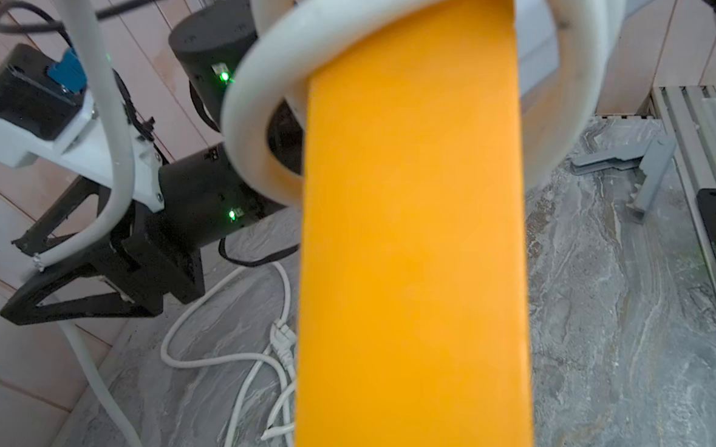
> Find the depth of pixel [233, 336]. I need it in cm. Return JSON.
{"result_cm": 54.6}
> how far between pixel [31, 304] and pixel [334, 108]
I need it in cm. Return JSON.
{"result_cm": 28.3}
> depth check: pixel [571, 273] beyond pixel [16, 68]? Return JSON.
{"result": true}
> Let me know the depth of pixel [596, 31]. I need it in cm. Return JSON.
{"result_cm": 5.6}
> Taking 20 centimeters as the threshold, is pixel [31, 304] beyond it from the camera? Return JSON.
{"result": true}
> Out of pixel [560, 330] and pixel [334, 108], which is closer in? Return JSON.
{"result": "pixel [334, 108]"}
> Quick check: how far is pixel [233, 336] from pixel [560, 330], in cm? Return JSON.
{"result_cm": 39.1}
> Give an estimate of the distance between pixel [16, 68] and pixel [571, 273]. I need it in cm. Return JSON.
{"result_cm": 50.2}
